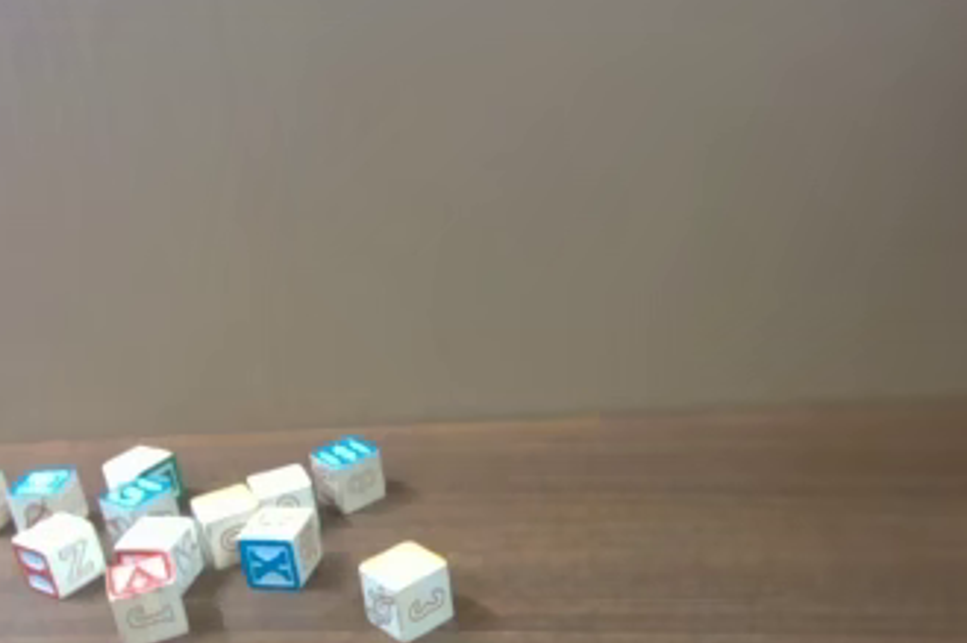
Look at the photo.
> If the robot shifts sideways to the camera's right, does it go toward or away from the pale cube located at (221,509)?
away from
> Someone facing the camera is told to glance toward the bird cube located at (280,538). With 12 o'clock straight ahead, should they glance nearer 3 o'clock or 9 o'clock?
3 o'clock
